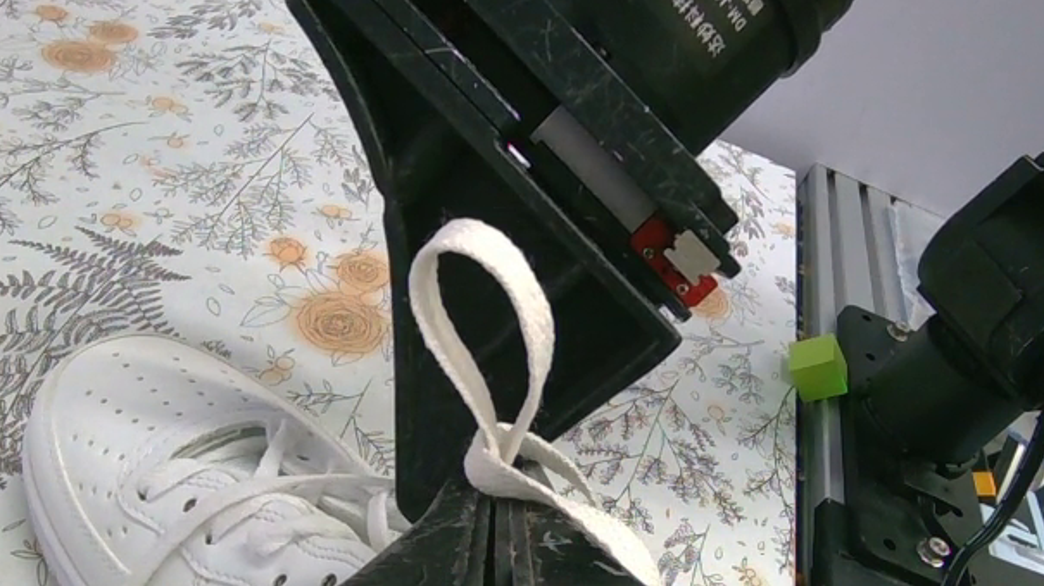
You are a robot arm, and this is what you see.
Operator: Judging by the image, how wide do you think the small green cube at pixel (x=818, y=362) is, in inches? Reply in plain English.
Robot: Side to side, the width of the small green cube at pixel (x=818, y=362) is about 1.1 inches.
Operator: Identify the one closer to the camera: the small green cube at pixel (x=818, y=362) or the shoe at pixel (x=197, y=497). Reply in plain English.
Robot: Of the two, the small green cube at pixel (x=818, y=362) and the shoe at pixel (x=197, y=497), the one nearest the camera is the shoe.
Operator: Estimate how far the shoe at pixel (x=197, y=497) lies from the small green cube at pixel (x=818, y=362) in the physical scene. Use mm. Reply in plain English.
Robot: The distance from the small green cube at pixel (x=818, y=362) to the shoe at pixel (x=197, y=497) is 325 millimetres.
